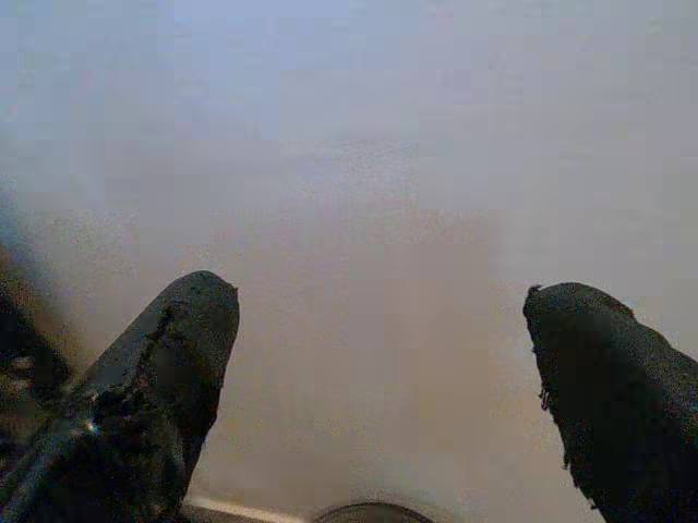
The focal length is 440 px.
[INFO] camera distance difference the surface at x=298, y=83 vs the surface at x=589, y=98: 3.3 centimetres.
[INFO] the surface at x=599, y=116 camera range: 21.2 centimetres.
[INFO] the surface at x=164, y=47 depth from viewpoint: 24.8 centimetres.
[INFO] the surface at x=362, y=245 distance from viewpoint: 30.0 centimetres.
